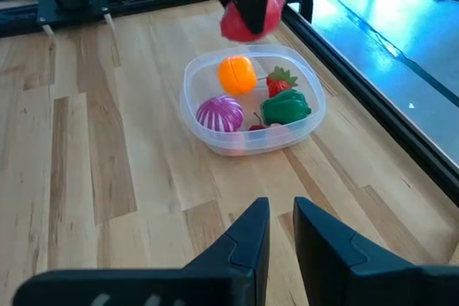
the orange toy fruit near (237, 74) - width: 4.7cm
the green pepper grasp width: 5.5cm
